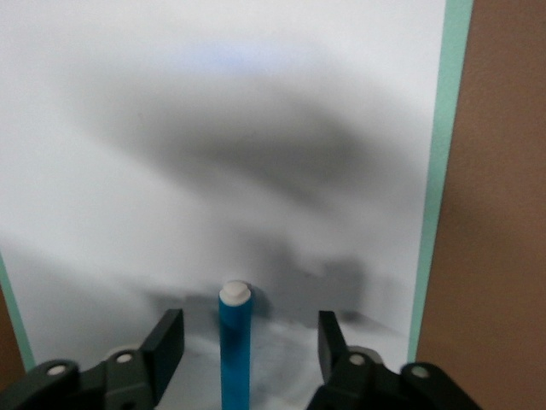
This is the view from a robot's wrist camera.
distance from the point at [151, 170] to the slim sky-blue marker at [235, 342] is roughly 3.6 in
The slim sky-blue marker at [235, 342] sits 6.4 in from the camera.
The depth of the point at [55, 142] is 5.9 in.
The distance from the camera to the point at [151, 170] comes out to 5.9 in.
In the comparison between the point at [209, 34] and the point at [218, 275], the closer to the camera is the point at [209, 34].
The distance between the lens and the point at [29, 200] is 6.3 in.
